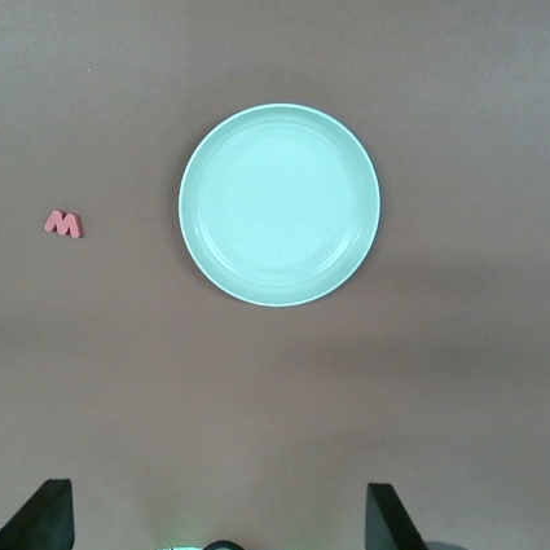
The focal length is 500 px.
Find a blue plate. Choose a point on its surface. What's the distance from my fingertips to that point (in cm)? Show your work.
Where the fingertips would meet: pixel (223, 494), depth ≈ 16.4 cm
Blue plate: pixel (281, 193), depth ≈ 50.5 cm
Ahead = object depth − fingertip depth = 50.5 − 16.4 = 34.1 cm
Right of the fingertips ≈ 3.6 cm
Down from the fingertips ≈ -18.0 cm
Total distance = √(ahead² + right² + down²) = √(34.1² + 3.6² + (-18.0)²) = 38.7 cm
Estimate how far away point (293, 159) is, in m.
0.493
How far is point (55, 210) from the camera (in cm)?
51.3
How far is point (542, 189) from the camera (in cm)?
51.5
